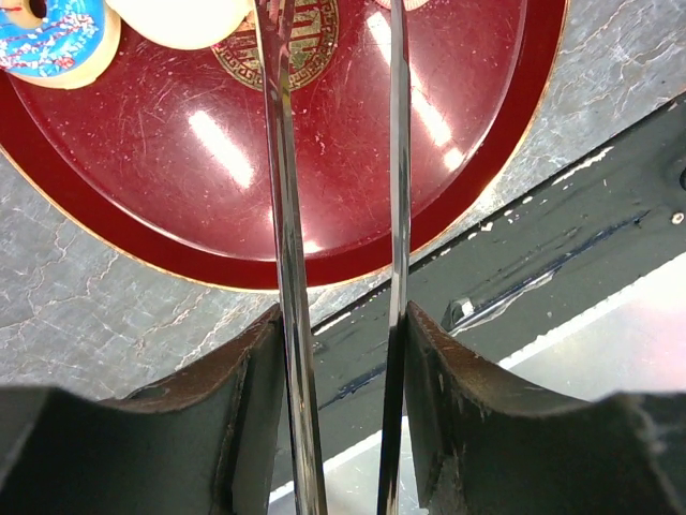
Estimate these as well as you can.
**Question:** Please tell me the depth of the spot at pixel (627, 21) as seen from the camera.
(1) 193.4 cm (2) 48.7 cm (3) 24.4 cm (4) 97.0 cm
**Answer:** 3

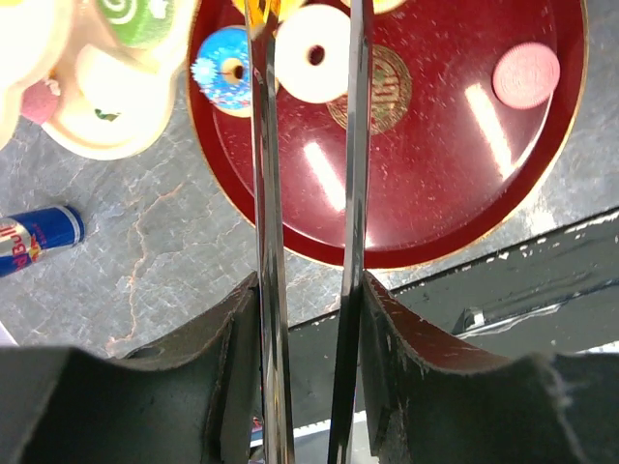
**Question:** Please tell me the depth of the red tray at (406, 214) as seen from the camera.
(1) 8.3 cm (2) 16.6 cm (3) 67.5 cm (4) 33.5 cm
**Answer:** 4

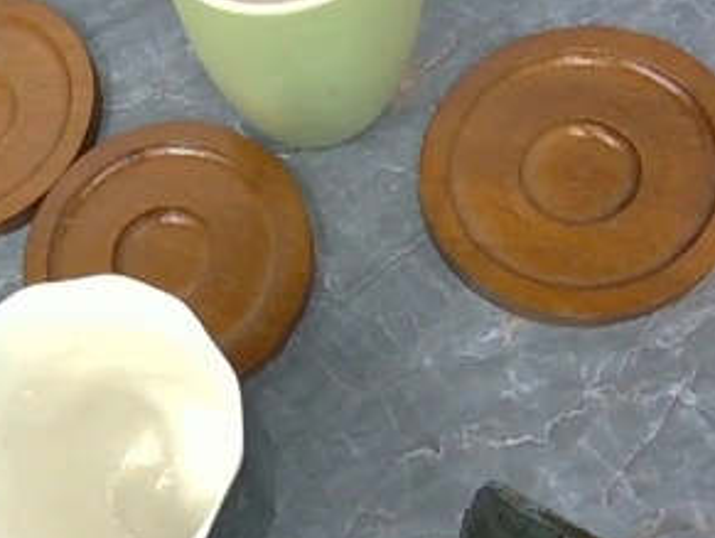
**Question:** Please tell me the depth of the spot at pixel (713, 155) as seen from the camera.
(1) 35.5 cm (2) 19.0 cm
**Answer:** 1

